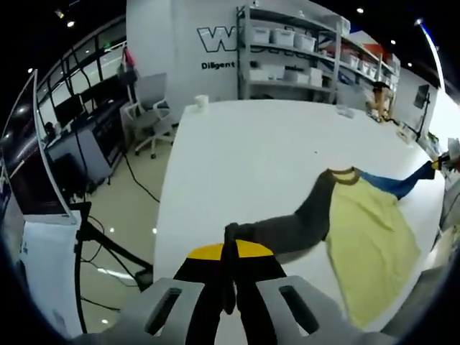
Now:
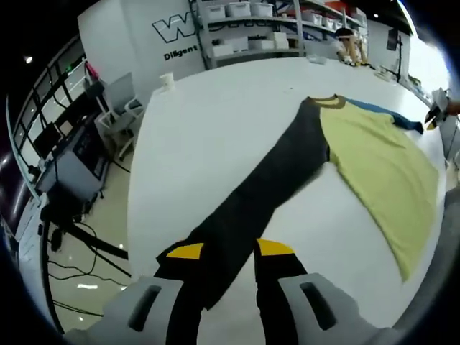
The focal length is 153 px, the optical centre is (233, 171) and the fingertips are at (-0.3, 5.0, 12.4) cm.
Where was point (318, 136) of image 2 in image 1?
[323, 216]
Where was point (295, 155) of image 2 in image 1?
[297, 229]
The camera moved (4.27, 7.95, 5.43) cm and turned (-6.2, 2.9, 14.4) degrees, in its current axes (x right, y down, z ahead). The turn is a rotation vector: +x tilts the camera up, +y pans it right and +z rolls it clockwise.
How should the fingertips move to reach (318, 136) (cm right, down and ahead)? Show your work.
Match in image 1: (323, 216)
Lens distortion: too large to triangulate
Depth ≈ 24.0 cm
Right of the camera ≈ 15.3 cm
Down from the camera ≈ -6.3 cm
Offset = (right, down, depth) − fingertips = (15.3, -6.3, 24.0) − (-0.3, 5.0, 12.4) = (15.6, -11.3, 11.6) cm
Would the fingertips close on that exact spot? no
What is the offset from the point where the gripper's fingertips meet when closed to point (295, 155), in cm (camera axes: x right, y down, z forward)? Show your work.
Match in image 1: (297, 229)
Lens distortion: too large to triangulate
Depth ≈ 21.9 cm
Right of the camera ≈ 9.5 cm
Down from the camera ≈ -2.5 cm
Offset = (right, down, depth) − fingertips = (9.5, -2.5, 21.9) − (-0.3, 5.0, 12.4) = (9.8, -7.5, 9.5) cm
Would the fingertips close on that exact spot? no
